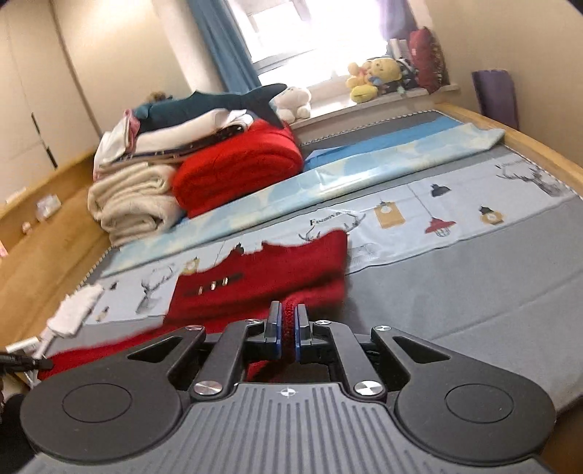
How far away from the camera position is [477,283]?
0.382 metres

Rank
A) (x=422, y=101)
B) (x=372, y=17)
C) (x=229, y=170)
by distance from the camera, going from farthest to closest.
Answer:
1. (x=372, y=17)
2. (x=422, y=101)
3. (x=229, y=170)

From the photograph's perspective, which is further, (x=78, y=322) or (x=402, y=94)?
(x=402, y=94)

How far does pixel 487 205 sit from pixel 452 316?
0.332 metres

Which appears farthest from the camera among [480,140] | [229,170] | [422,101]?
[422,101]

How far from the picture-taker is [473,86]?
3.382ft

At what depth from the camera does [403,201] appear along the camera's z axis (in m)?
0.668

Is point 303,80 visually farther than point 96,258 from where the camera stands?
Yes

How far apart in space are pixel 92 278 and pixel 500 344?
1.574 meters

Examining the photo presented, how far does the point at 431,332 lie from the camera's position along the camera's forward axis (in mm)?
356

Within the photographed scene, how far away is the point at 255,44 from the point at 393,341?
245.7 centimetres

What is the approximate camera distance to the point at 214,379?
0.199 ft

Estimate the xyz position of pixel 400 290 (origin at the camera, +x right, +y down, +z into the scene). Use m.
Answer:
(0.196, 0.080, 0.449)

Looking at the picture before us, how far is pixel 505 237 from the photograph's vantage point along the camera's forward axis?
422mm

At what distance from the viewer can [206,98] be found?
1.097 meters

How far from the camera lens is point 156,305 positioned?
717mm

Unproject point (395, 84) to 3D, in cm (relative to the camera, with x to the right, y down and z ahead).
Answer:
(60.2, -90.8, 126.8)

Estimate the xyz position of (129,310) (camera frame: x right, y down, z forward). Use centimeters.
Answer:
(-51.6, 21.1, 75.3)

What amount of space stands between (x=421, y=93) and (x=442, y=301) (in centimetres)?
130.5

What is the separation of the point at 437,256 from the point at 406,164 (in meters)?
0.446

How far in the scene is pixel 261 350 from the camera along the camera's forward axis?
0.091 meters

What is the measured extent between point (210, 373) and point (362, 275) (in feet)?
1.588

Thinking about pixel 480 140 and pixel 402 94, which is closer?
pixel 480 140
